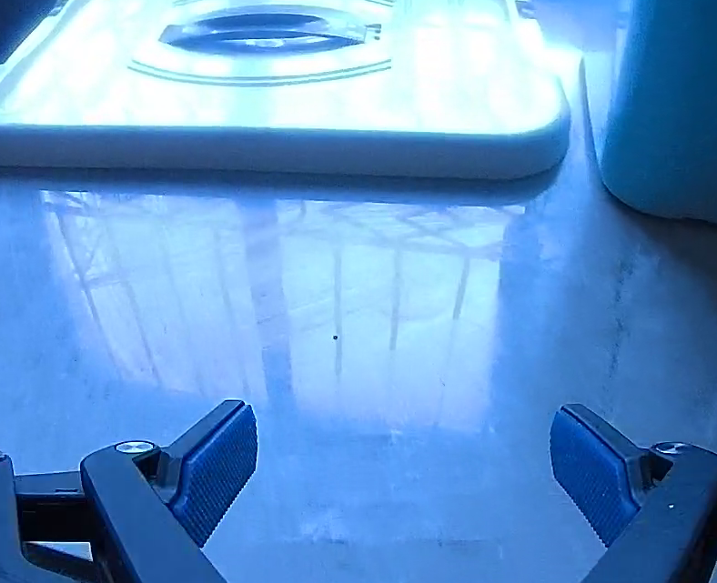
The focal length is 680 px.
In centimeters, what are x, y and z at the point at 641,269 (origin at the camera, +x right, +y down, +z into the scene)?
(11.2, -0.8, 25.6)

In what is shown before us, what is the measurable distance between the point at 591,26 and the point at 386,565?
37.2 cm

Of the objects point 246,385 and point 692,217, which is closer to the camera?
point 246,385

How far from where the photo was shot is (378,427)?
0.691 ft

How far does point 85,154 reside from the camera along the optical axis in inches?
11.64

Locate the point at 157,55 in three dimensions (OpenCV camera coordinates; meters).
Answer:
(-0.112, -0.127, 0.348)

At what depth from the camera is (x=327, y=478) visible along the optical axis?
199 mm

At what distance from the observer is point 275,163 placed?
29.4cm

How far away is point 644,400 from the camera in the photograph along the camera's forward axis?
0.215 meters

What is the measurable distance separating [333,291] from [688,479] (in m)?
0.175

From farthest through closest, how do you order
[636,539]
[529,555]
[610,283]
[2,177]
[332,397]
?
[2,177], [610,283], [332,397], [529,555], [636,539]

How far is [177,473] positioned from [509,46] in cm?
32.0

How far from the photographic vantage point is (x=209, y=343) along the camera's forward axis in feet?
0.764

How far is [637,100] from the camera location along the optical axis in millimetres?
243

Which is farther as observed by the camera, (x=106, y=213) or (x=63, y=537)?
(x=106, y=213)

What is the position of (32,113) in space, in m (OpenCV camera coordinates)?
(-0.163, -0.085, 0.304)

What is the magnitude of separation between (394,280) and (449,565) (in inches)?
4.34

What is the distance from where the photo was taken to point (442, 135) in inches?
11.26

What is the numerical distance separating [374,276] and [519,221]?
68 mm

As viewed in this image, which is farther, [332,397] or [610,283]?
[610,283]

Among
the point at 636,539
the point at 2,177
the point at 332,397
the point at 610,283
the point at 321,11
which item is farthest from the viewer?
the point at 321,11

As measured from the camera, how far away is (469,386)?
221 mm

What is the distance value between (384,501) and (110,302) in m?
0.126
